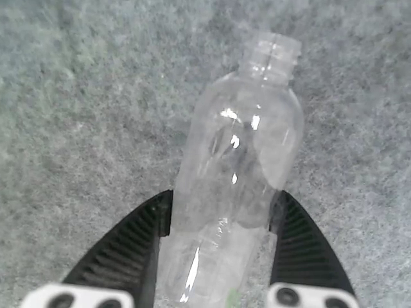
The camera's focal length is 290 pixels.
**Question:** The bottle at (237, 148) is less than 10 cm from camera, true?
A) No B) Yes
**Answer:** A

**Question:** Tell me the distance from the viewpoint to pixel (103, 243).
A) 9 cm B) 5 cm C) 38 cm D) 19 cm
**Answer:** A

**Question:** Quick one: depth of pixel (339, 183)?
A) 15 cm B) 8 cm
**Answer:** A

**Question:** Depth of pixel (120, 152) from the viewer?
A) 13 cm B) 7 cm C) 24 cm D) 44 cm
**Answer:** A

